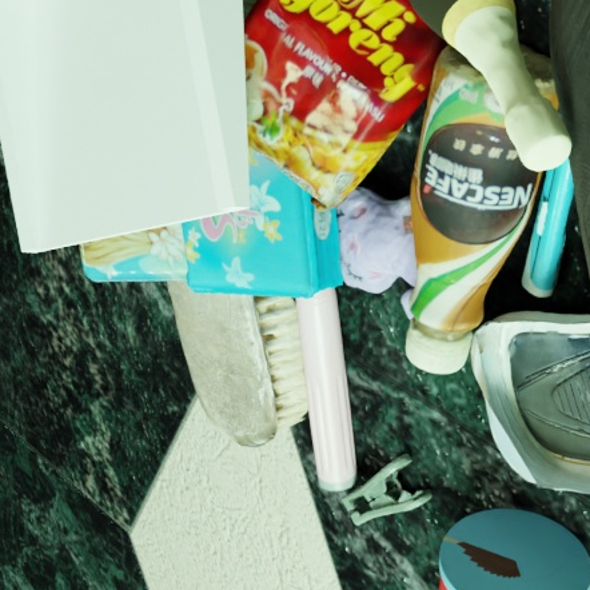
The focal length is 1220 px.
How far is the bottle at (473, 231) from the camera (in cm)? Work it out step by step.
Edges: (482, 76), (421, 371)
Physical size ≈ 14.5 cm
Apparent size = √((482 - 421)² + (371 - 76)²) = 301 px
Depth = focal length × physical size / apparent size = 1220 × 14.5 / 301 = 58.8 cm
